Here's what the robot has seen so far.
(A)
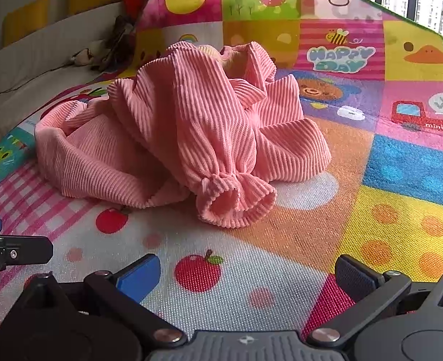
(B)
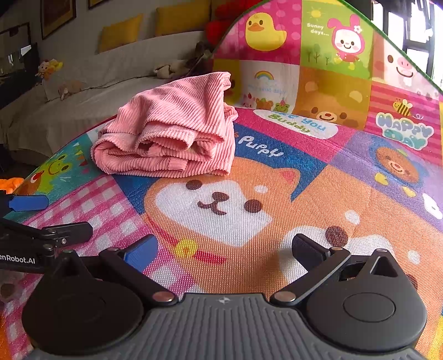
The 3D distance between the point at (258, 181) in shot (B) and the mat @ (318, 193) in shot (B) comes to 2.5 inches.
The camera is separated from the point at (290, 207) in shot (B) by 7.2 inches.
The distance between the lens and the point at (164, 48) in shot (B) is 40.7 inches.
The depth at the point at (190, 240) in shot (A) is 7.3 inches.
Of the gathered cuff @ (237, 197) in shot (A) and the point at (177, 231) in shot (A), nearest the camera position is the gathered cuff @ (237, 197) in shot (A).
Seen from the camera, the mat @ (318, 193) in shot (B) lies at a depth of 7.6 inches.
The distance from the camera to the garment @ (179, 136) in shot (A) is 7.5 inches.
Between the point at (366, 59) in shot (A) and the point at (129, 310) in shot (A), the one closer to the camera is the point at (129, 310) in shot (A).
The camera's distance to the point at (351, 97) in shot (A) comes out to 14.3 inches.
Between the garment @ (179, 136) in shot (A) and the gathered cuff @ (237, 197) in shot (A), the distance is 2.4 inches.
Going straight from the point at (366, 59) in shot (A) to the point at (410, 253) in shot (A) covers 17.7 inches.
